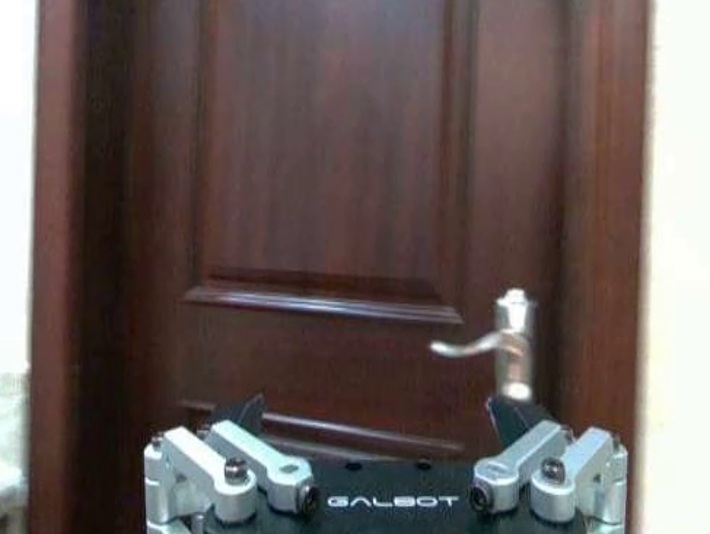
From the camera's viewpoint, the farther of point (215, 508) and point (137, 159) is point (137, 159).
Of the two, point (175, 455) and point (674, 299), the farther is point (674, 299).
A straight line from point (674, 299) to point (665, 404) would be 8.4cm long.
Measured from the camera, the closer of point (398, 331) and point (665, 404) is point (665, 404).
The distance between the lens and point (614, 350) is 49.8cm.
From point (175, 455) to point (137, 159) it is 75.6cm.
